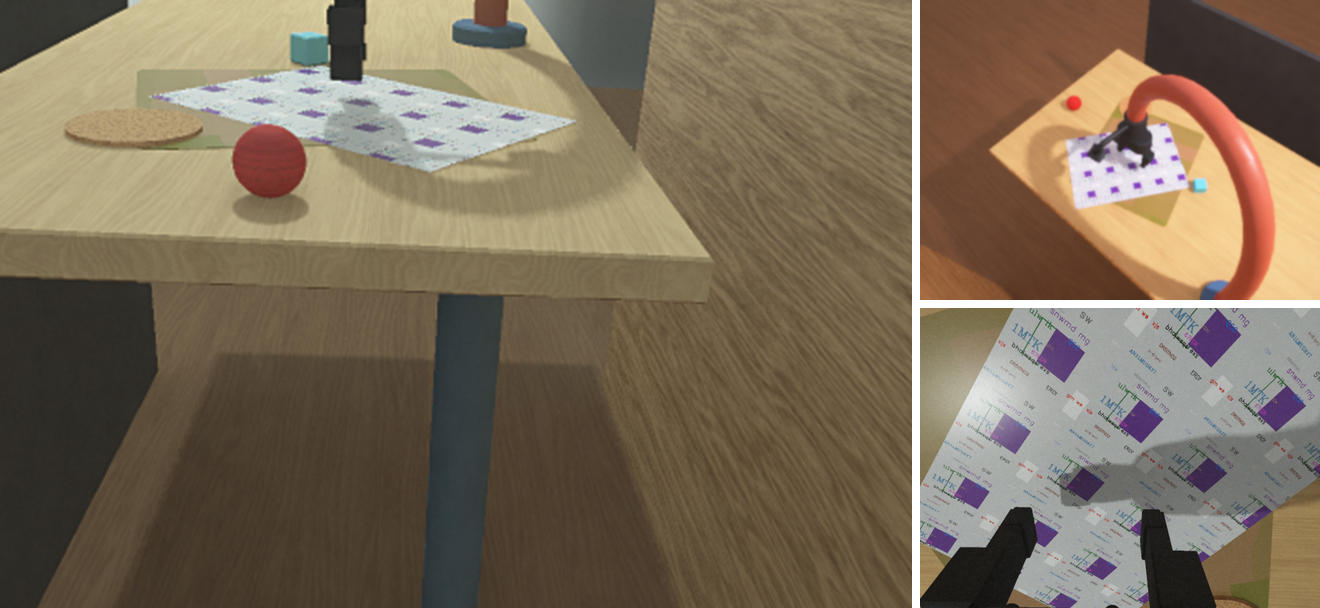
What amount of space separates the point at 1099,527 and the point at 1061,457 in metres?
0.065

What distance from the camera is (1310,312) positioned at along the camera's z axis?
0.122m

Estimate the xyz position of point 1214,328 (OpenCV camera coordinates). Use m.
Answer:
(0.050, -0.068, 0.126)

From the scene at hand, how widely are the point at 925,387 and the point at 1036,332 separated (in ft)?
0.252

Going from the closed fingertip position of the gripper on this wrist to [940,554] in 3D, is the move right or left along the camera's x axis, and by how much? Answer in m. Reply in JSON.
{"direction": "left", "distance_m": 0.132}

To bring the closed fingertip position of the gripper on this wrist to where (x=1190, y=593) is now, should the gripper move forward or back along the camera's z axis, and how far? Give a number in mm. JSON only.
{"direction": "back", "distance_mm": 53}

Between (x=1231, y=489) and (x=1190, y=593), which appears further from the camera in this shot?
(x=1231, y=489)

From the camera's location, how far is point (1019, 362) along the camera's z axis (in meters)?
0.136

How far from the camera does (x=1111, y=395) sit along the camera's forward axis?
142 mm

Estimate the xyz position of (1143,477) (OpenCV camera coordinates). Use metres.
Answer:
(0.016, 0.013, 0.166)

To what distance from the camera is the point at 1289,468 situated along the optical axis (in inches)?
6.30

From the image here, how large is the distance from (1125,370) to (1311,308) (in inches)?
3.86

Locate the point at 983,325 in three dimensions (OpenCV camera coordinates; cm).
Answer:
(-7.3, -7.1, 12.8)

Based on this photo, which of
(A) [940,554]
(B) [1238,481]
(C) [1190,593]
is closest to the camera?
(C) [1190,593]

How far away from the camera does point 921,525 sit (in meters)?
0.189

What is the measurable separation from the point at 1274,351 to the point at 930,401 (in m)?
0.203

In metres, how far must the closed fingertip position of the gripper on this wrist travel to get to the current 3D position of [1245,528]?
0.121

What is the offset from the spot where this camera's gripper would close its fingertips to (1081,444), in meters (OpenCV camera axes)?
(-0.006, -0.050, 0.010)

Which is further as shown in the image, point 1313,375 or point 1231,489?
point 1231,489

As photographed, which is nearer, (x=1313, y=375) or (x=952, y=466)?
(x=1313, y=375)

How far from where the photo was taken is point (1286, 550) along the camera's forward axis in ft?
0.632

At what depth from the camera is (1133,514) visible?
17.9 cm

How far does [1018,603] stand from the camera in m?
0.229

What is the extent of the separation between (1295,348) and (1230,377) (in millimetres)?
36

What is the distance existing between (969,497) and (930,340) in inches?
4.10

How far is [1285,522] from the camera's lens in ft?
0.594

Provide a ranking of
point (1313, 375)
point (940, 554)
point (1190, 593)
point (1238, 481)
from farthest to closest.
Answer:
point (940, 554)
point (1238, 481)
point (1313, 375)
point (1190, 593)
